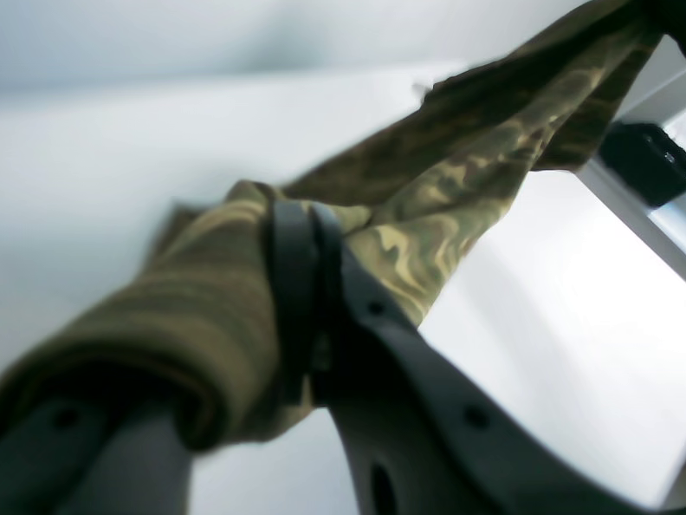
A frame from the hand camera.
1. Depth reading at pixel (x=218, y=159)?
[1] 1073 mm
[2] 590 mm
[2] 590 mm
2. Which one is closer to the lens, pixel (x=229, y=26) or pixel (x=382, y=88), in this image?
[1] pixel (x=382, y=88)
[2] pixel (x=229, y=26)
[2] pixel (x=229, y=26)
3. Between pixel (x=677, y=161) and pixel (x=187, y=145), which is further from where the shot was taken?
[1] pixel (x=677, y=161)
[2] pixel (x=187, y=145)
[1] pixel (x=677, y=161)
